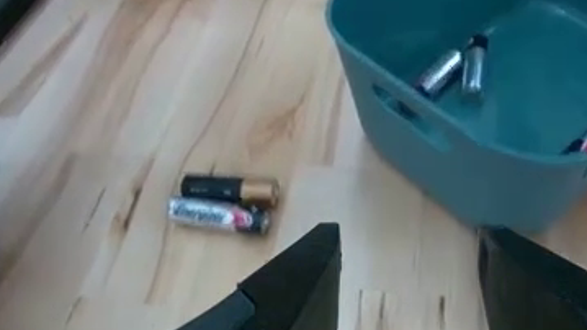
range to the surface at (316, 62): 341 millimetres
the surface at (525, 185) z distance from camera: 192 millimetres
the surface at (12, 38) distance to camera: 399 millimetres
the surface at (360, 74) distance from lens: 231 millimetres
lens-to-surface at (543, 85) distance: 297 millimetres
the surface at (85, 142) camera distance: 323 millimetres
